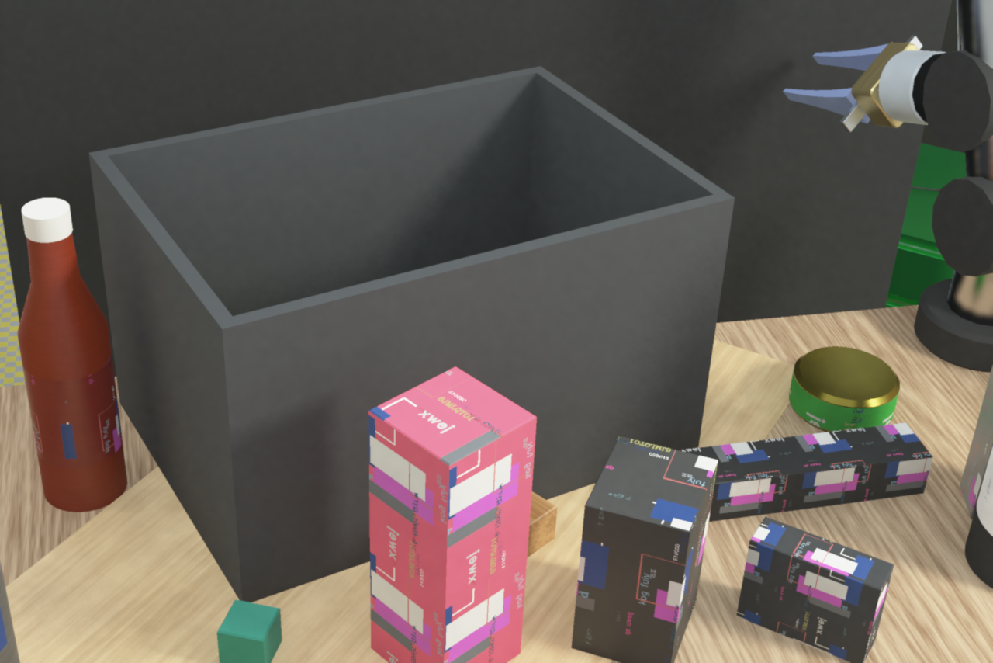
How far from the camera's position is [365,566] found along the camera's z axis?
3.311ft

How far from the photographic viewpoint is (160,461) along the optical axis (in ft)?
3.545

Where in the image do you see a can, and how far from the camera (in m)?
(843, 389), 1.153 m

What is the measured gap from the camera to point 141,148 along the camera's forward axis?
1048 mm

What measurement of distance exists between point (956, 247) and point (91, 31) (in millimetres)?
783

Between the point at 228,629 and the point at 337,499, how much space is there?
0.113m

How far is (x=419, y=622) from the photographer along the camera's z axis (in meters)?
0.885

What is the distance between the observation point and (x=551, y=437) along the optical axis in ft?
3.432

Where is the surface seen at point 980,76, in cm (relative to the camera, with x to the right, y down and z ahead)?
(38.9, -20.5, 116.6)

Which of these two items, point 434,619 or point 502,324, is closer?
point 434,619

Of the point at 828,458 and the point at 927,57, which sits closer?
the point at 828,458

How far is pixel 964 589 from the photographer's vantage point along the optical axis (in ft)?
3.331

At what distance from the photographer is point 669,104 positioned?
1478mm

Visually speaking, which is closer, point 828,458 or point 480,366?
point 480,366

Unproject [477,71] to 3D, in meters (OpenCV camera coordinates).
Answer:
(-0.018, -0.252, 1.412)

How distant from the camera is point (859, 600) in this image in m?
0.923

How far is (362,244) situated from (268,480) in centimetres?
31.2

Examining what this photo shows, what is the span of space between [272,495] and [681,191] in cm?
36.8
